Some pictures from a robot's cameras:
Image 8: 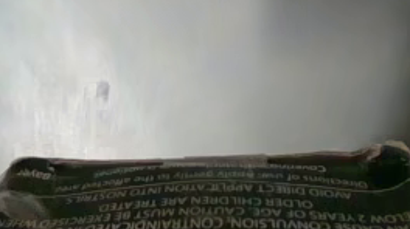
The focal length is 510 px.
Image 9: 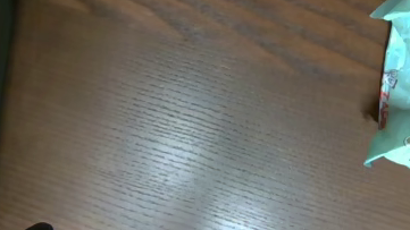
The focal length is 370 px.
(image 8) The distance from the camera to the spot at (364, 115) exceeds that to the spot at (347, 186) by 20.1 centimetres.
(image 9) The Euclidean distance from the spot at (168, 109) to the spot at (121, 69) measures 4.1 centimetres.
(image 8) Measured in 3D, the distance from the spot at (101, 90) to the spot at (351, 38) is 13.3 centimetres.
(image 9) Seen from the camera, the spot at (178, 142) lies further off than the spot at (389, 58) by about 4.4 centimetres.
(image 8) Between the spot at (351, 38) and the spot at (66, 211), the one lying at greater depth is the spot at (351, 38).
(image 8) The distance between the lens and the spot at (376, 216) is 6.6 centimetres.
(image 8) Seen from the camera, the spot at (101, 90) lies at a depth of 26.5 centimetres.
